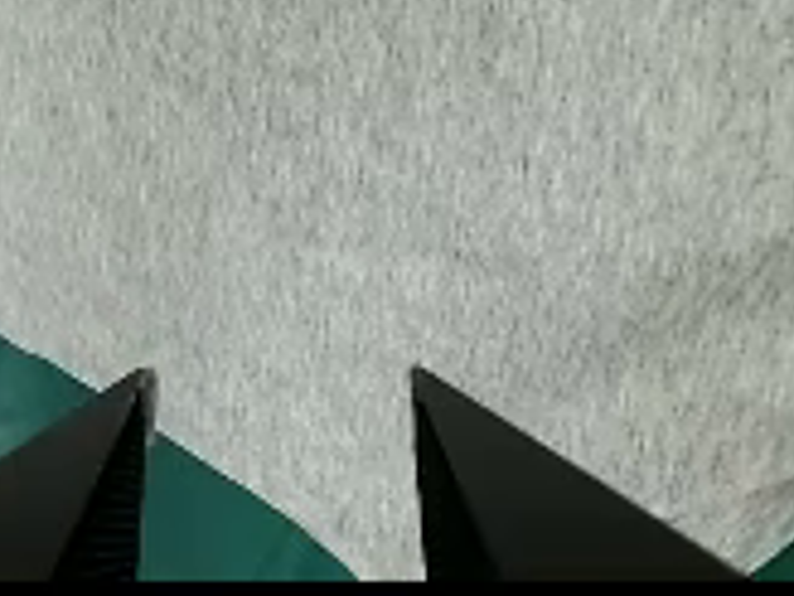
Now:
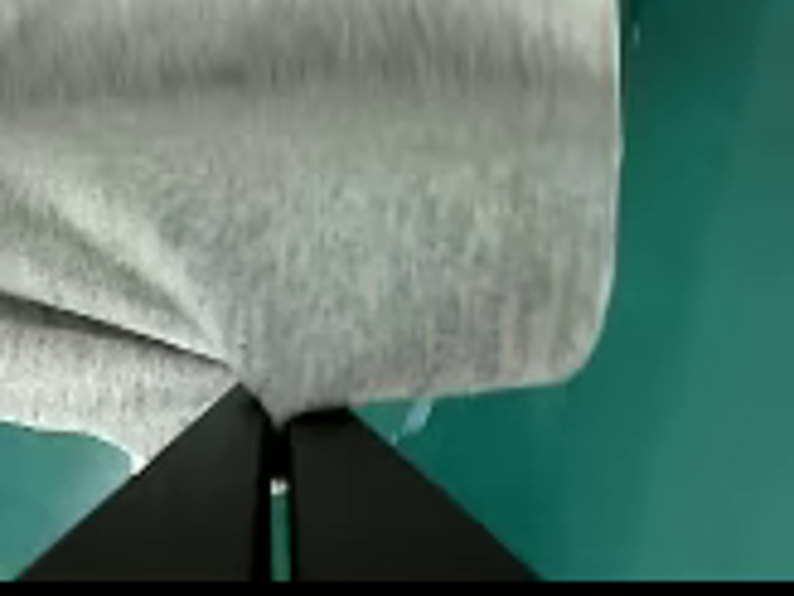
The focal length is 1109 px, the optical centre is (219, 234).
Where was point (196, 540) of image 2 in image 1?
on the gripper
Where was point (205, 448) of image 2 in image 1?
on the gripper
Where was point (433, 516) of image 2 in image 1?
on the gripper
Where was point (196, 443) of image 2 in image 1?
on the gripper
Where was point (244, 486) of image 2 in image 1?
on the gripper
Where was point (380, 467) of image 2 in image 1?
on the gripper
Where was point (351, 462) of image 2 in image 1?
on the gripper
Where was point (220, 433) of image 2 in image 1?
on the gripper
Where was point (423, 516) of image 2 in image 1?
on the gripper
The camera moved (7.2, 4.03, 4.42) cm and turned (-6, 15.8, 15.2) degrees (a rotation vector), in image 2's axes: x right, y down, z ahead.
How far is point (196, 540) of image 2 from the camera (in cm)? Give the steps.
Same point in image 1: it moves with the camera, so can't triangulate
Estimated depth ≈ 11.1 cm
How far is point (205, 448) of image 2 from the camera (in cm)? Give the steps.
Same point in image 1: it moves with the camera, so can't triangulate
Estimated depth ≈ 13.6 cm
